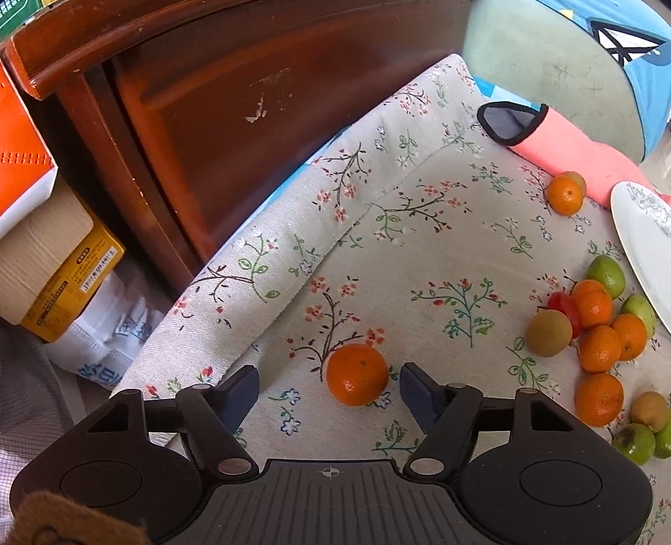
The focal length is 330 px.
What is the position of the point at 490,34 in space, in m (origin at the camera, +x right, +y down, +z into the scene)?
(0.216, -0.337, 0.331)

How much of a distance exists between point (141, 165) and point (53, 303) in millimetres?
207

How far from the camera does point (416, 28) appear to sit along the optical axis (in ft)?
0.77

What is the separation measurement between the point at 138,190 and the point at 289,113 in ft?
0.33

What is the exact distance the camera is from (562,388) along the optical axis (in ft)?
0.50

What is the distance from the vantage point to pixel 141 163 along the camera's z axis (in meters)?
0.13

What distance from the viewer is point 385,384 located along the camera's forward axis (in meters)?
0.15

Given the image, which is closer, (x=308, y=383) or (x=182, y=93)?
(x=182, y=93)

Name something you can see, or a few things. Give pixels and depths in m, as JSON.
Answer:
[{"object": "single tangerine", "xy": [357, 374], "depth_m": 0.142}, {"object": "floral cloth", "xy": [419, 234], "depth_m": 0.213}]

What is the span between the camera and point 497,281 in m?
0.19

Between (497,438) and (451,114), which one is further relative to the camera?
(451,114)

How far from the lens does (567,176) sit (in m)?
0.22

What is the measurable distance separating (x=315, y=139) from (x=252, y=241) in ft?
0.31

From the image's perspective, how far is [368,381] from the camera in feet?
0.47

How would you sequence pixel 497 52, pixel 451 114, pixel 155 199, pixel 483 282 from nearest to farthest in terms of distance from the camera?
pixel 155 199
pixel 483 282
pixel 451 114
pixel 497 52

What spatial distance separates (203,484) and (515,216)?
0.822 feet

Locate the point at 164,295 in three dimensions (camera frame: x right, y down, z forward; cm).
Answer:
(-21.1, 2.7, 36.7)

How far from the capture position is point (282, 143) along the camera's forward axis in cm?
19.5
